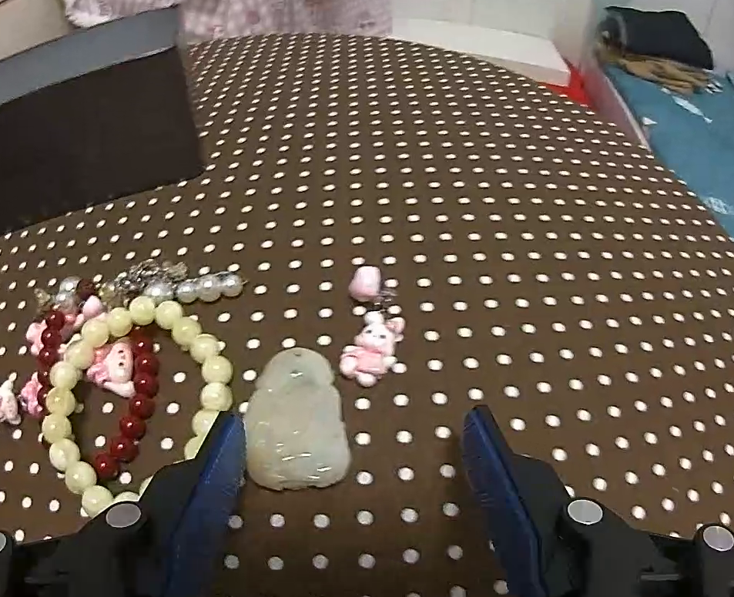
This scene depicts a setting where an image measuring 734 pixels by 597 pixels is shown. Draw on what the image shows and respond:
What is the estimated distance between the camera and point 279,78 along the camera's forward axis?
0.954 ft

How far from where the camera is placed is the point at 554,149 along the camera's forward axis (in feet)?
0.788

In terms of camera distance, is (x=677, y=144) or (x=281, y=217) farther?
(x=677, y=144)

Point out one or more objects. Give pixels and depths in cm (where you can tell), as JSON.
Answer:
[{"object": "pale jade pendant", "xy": [297, 430], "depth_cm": 12.6}, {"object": "pale yellow bead bracelet", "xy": [135, 395]}, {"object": "open dark box", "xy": [66, 137], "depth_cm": 17.3}]

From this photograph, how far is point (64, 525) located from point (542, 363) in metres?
0.161

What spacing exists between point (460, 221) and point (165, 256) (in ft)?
0.403

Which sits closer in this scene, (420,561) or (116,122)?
(420,561)

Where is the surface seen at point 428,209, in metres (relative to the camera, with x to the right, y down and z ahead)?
(0.027, -0.038, 0.202)

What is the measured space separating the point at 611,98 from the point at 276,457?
127.9 centimetres

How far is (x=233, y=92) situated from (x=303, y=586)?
27.8 cm

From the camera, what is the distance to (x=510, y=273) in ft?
0.586

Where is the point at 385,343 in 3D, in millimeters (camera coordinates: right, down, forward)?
(6, 14, 152)

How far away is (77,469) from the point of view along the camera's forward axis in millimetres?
108

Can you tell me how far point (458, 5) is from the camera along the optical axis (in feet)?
4.228

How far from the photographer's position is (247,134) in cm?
24.2

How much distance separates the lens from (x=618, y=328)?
162mm

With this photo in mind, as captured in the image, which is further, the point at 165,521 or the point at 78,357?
the point at 78,357

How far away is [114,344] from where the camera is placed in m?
0.145
